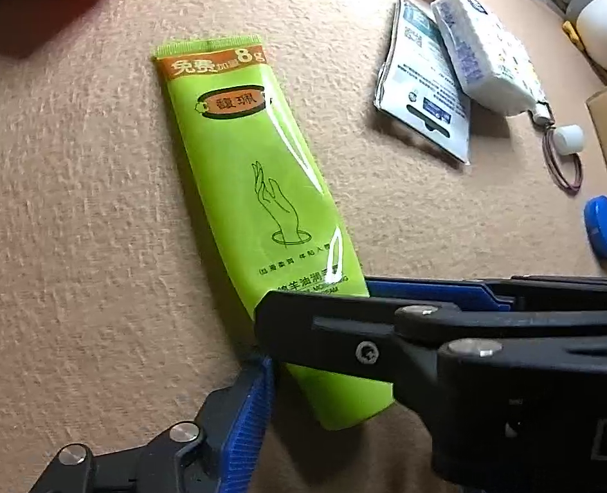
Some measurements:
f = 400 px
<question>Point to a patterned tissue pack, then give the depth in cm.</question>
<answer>483,58, 19 cm</answer>
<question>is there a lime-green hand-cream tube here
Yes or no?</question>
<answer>Yes.</answer>
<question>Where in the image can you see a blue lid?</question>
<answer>602,225</answer>
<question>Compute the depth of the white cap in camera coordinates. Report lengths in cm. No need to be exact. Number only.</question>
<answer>24</answer>
